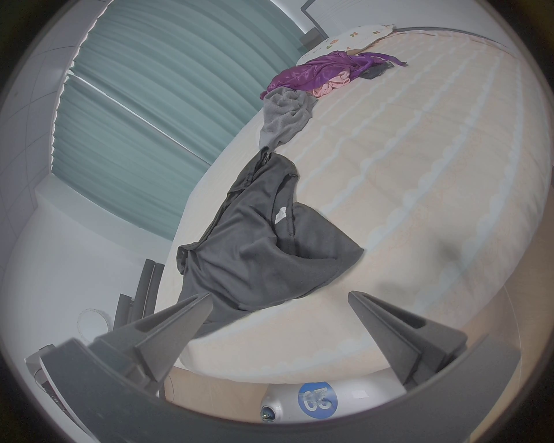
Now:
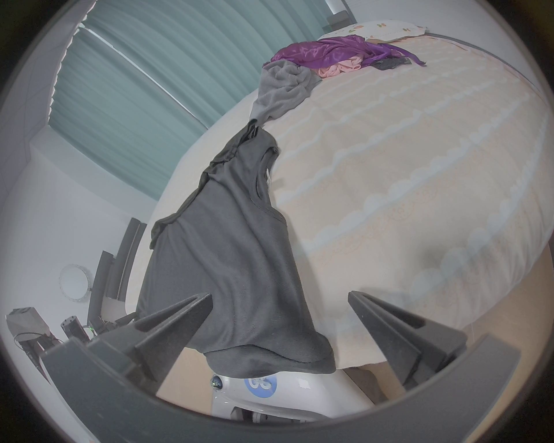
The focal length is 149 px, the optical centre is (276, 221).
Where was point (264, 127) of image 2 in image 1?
[277, 152]
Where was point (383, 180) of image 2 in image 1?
[411, 177]
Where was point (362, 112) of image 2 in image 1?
[370, 122]
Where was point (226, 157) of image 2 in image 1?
[243, 185]
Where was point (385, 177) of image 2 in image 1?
[411, 174]
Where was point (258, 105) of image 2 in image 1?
[266, 133]
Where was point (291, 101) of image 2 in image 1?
[298, 124]
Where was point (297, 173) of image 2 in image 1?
[329, 187]
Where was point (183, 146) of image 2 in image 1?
[188, 184]
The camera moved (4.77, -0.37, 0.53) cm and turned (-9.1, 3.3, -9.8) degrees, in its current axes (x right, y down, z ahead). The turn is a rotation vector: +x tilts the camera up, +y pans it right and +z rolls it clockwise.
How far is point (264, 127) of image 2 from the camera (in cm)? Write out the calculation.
In image 1: (277, 152)
Lens distortion: too large to triangulate
Depth by eye ≈ 34.4 cm
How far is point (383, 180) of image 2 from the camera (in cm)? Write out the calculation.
In image 1: (411, 177)
Lens distortion: too large to triangulate
Depth by eye ≈ 12.6 cm
